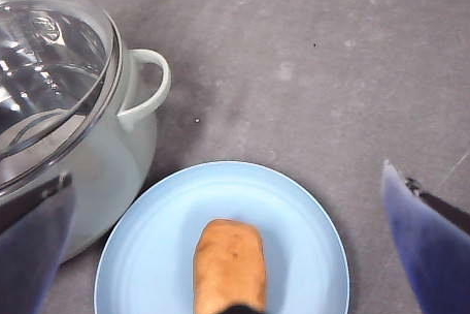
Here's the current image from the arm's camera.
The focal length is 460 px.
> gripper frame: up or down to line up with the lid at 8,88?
down
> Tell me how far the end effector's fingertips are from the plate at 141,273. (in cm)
~29.7 centimeters
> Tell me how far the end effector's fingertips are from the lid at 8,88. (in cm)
~40.5 centimeters
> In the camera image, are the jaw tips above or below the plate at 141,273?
above
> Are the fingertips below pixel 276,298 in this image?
no
